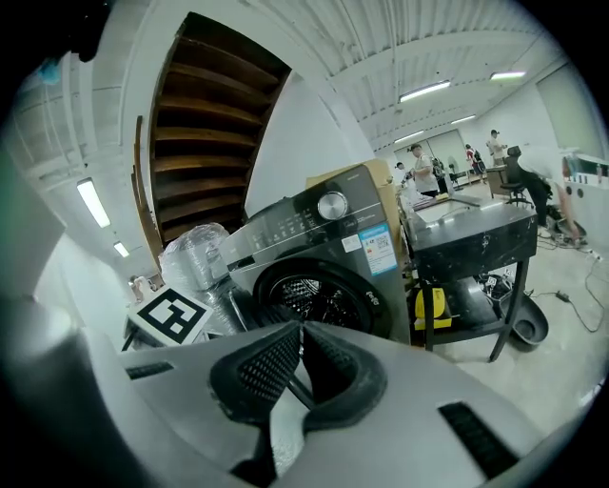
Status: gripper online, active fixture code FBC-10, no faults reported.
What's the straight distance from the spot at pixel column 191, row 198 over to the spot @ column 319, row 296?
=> 5.6 feet
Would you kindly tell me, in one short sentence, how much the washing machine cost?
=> I'm sorry, but I can't tell the washing machine's price from this photo.
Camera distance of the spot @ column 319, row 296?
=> 2.9 feet
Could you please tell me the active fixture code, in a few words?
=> The code is FBC-10.
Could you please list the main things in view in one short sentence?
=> I can see a washing machine, a wooden staircase, a black-and-white square marker, a dark table, ceiling lights, some people and a gripper.
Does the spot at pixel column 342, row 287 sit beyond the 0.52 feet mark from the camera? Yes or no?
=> yes
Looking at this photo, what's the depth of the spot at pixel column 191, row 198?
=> 4.5 feet
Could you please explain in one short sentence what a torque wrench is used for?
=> A torque wrench is used to tighten bolts or nuts to a specific torque.
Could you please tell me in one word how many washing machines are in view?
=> One
